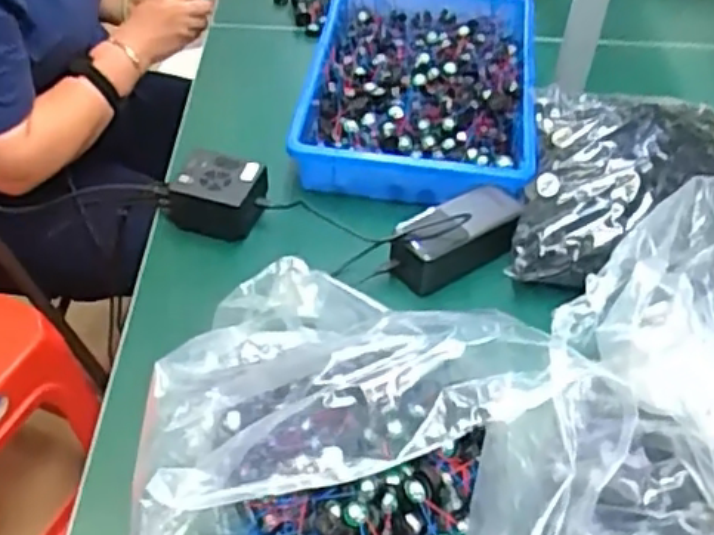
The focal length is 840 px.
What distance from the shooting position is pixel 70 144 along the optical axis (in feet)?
3.61

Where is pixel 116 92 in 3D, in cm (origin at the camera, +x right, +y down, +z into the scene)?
(-32.4, -23.4, 113.0)

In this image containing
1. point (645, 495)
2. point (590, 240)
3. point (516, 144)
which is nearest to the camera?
point (645, 495)

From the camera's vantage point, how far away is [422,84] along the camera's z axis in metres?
0.96

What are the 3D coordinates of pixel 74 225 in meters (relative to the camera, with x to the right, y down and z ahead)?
(-0.310, -0.046, 0.912)

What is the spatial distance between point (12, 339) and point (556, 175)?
2.372ft

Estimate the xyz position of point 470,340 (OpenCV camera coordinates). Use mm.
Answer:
(63, 41, 464)

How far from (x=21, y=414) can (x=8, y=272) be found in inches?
8.59

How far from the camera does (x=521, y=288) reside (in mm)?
770

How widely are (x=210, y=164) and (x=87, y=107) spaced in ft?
1.10

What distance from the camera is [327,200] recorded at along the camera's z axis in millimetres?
878

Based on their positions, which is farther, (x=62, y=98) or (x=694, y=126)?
(x=62, y=98)

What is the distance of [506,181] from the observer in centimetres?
82.9

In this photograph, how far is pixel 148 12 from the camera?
1124 millimetres

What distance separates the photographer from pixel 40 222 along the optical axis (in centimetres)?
92.8

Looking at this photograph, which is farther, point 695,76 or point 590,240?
point 695,76

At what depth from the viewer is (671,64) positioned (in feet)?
3.77

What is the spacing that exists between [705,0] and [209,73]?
744 mm

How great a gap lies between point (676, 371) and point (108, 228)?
615 mm

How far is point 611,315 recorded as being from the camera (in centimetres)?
50.2

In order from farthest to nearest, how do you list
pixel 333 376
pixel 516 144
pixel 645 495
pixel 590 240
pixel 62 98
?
pixel 62 98, pixel 516 144, pixel 590 240, pixel 645 495, pixel 333 376

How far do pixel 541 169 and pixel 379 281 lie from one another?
0.19m

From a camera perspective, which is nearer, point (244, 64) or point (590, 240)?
point (590, 240)
